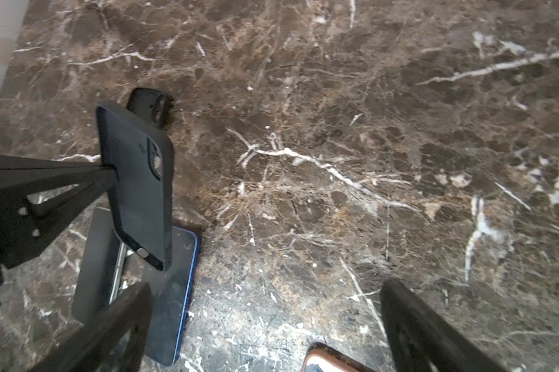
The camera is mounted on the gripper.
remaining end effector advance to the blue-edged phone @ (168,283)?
133 mm ahead.
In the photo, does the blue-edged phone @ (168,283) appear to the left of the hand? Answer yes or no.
yes
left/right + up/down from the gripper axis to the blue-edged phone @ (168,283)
Move the gripper 116 mm left and 169 mm down.
